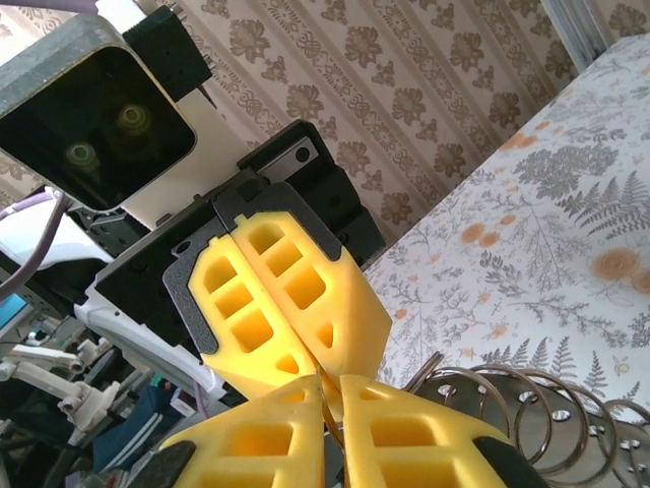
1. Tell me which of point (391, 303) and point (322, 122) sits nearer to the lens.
point (391, 303)
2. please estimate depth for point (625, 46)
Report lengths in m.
0.656 m
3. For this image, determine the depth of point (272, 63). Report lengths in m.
0.677 m
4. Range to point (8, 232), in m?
0.361 m
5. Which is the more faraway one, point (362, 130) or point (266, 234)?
point (362, 130)
